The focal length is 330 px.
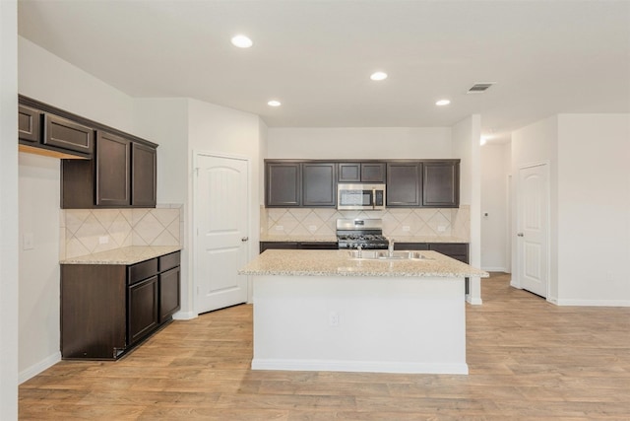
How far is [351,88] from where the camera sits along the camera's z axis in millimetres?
3766

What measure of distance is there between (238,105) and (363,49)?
218cm

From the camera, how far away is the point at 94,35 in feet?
8.68

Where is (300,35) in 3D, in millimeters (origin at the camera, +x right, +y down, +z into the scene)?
(-111, -1361, 2586)

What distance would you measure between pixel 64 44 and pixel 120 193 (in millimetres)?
1384

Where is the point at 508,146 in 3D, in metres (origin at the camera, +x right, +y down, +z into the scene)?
(3.96, -1.31, 6.82)

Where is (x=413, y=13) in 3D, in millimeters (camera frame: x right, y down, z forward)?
(682, -1356, 2293)

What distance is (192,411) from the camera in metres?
2.30

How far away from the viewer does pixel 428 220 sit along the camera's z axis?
565 cm

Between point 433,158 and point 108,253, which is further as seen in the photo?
point 433,158

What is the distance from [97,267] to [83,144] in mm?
1115

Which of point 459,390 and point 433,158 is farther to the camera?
point 433,158

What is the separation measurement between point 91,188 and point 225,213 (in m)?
1.70

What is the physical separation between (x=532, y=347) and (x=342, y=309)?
2.05 meters

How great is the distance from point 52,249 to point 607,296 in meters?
6.85

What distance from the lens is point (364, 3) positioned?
2.19 metres

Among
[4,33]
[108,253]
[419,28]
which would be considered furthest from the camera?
[108,253]

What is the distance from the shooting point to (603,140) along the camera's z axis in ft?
15.8

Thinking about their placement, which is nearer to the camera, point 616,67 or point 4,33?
point 4,33

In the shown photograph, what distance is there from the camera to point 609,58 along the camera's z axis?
3.00 metres

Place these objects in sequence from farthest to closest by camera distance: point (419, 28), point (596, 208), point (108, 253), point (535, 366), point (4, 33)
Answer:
point (596, 208), point (108, 253), point (535, 366), point (419, 28), point (4, 33)

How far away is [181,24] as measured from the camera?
96.8 inches

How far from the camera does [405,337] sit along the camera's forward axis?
2.84 m
